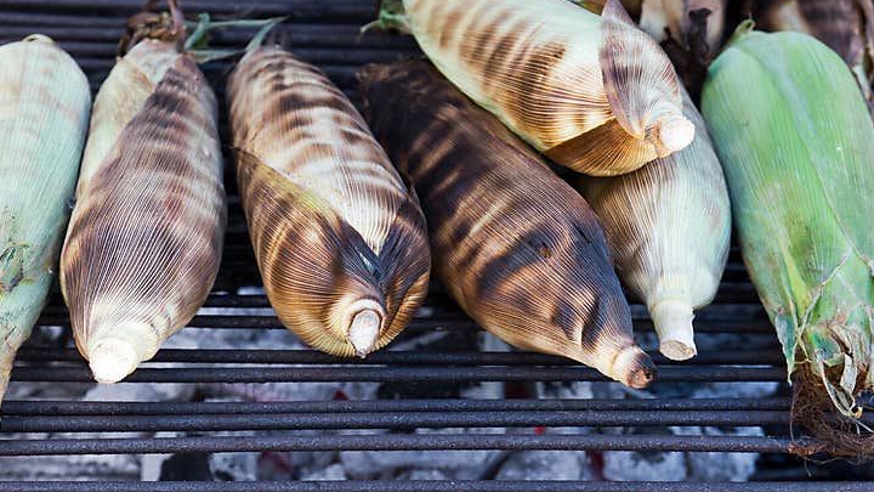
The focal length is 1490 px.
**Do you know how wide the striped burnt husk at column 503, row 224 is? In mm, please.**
77 mm wide.

